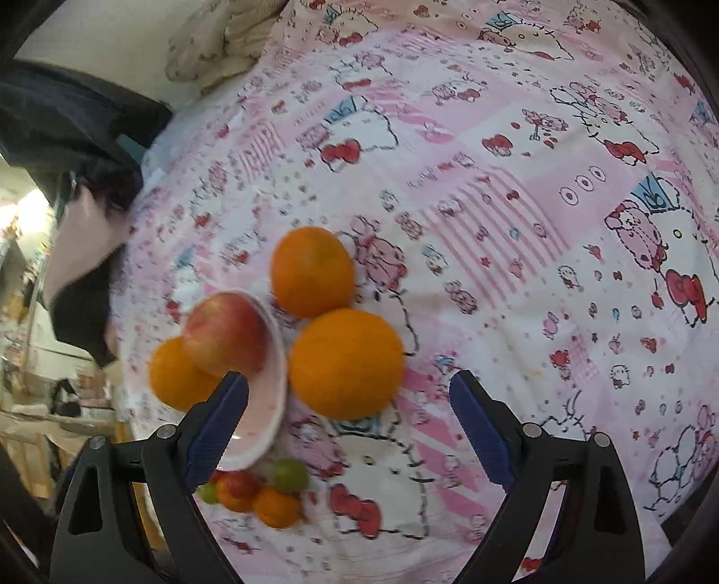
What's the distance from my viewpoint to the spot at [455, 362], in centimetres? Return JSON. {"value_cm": 18.4}
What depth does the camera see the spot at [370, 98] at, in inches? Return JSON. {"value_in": 11.4}
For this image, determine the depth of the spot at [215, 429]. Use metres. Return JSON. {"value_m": 0.079}
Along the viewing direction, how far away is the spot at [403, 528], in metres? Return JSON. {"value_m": 0.157}
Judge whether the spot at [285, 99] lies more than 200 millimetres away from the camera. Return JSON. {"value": true}
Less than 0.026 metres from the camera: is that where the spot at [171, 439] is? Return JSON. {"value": false}
